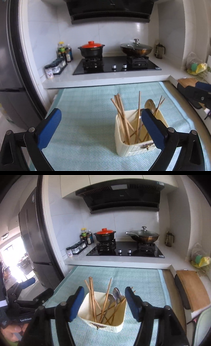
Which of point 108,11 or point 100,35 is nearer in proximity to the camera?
point 108,11

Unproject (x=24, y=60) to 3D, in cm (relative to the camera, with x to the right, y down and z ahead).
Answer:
(-55.4, -17.0, 46.5)

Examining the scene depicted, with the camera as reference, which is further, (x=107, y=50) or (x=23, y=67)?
(x=107, y=50)

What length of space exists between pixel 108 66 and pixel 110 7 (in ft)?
2.004

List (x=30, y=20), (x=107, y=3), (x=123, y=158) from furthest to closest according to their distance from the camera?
(x=107, y=3) > (x=30, y=20) > (x=123, y=158)

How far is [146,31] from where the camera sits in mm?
985

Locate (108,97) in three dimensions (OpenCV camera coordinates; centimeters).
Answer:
(1.6, 7.2, 57.4)

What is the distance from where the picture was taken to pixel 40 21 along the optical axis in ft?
1.783

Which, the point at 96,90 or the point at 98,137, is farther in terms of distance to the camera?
the point at 96,90

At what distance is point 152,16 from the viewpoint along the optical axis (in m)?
0.875

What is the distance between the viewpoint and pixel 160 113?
28.8 cm

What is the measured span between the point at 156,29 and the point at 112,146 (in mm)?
1321

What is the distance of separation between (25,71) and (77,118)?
1.694 feet

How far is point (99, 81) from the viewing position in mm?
654

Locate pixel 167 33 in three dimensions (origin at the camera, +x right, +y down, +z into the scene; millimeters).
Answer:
(726, -590, 805)

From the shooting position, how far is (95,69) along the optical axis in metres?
0.785

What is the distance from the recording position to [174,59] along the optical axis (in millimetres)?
805

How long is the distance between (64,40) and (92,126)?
1.037 m

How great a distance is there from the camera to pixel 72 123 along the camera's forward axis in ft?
1.376

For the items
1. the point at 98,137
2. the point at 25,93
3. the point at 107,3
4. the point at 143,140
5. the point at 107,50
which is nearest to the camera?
the point at 143,140

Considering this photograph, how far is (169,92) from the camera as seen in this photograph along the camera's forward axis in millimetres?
560

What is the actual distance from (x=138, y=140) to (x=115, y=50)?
103.7 cm

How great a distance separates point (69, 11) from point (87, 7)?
0.181 metres
